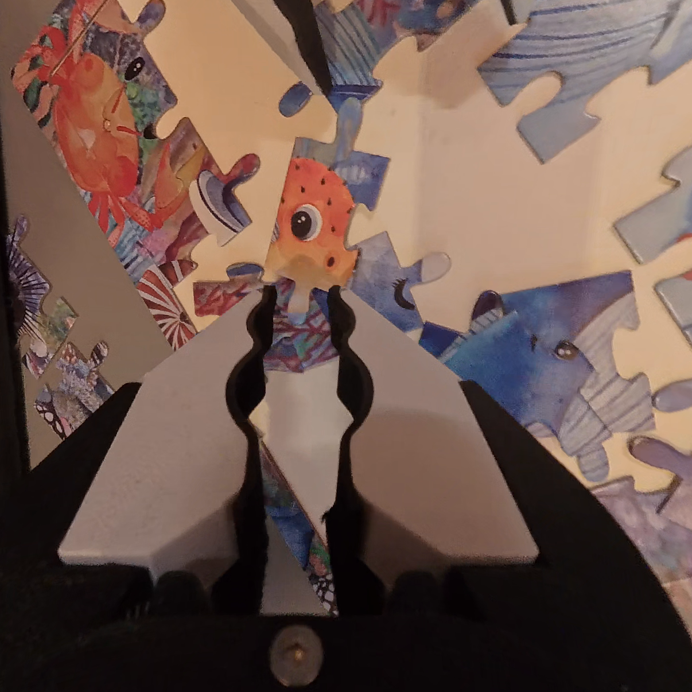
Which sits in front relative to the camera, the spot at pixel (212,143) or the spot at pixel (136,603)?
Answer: That would be the spot at pixel (136,603).
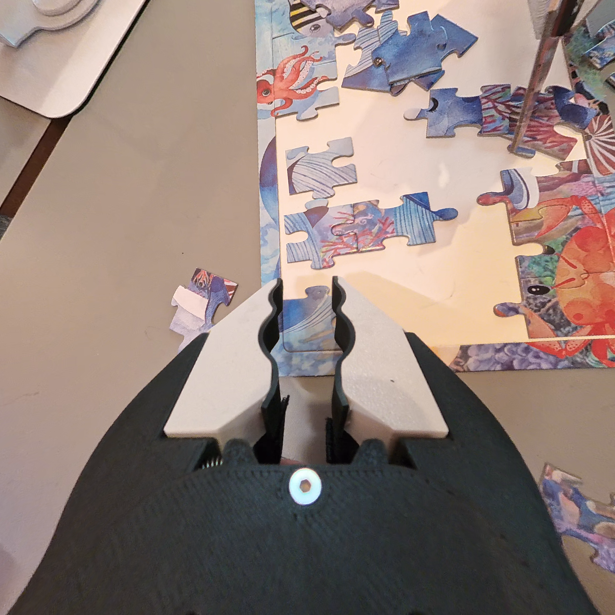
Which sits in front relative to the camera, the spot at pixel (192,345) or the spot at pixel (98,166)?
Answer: That would be the spot at pixel (192,345).
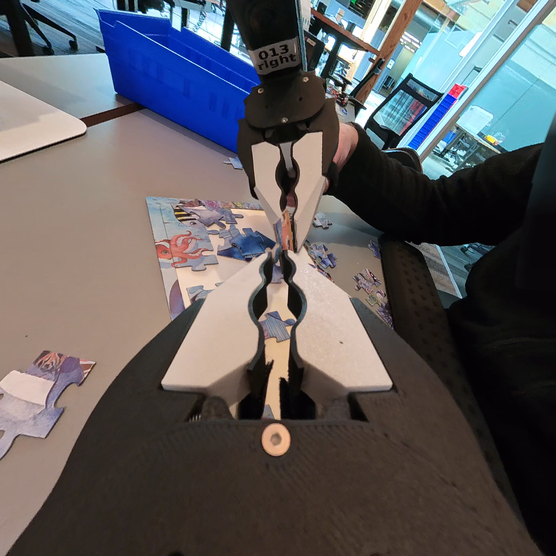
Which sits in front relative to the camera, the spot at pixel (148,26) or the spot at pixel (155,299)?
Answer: That would be the spot at pixel (155,299).
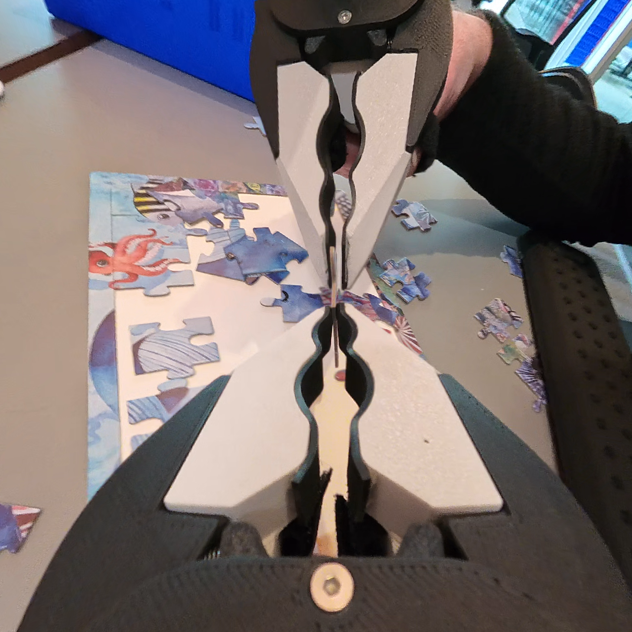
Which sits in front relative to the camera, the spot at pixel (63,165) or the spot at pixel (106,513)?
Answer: That would be the spot at pixel (106,513).
